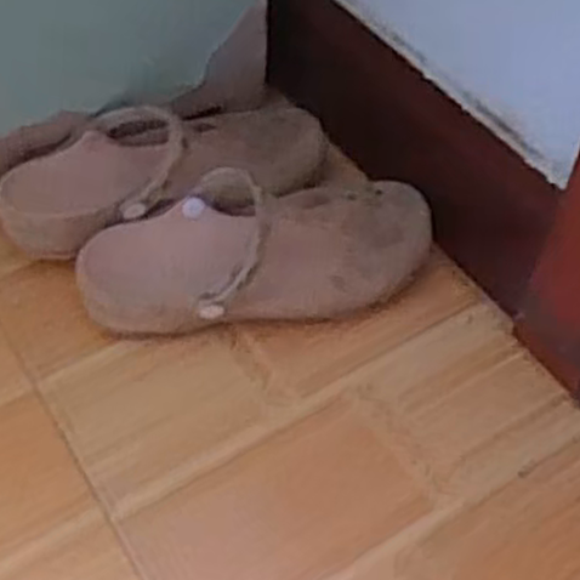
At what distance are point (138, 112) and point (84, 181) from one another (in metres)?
0.07

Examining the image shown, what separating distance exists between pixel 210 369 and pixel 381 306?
12.9 centimetres

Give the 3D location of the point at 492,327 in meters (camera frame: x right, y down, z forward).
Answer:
(0.140, 0.025, 0.655)

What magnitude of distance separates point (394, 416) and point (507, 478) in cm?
7.8

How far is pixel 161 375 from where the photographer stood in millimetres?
617

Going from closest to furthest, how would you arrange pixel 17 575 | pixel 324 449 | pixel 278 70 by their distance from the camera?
1. pixel 17 575
2. pixel 324 449
3. pixel 278 70

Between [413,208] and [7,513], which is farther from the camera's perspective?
[413,208]

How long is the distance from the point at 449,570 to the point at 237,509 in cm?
12.7

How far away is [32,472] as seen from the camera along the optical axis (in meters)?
0.57

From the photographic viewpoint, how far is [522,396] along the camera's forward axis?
62.3 cm

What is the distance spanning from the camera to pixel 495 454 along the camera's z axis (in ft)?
1.95

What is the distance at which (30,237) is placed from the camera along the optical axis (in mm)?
636

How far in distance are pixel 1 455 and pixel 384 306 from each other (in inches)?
10.76

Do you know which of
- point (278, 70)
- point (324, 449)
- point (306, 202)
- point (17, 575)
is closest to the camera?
point (17, 575)

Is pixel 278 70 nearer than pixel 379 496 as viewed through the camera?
No

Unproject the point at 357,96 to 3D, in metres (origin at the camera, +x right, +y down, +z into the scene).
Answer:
(0.052, -0.151, 0.721)

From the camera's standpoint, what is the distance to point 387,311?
0.66 metres

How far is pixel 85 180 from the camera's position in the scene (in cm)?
68.9

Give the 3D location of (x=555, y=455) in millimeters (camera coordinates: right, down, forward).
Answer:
(166, 103, 595)

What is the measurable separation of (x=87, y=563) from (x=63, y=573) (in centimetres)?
1.4

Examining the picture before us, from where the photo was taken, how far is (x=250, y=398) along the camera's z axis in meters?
0.61

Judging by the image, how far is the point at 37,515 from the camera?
1.803 ft
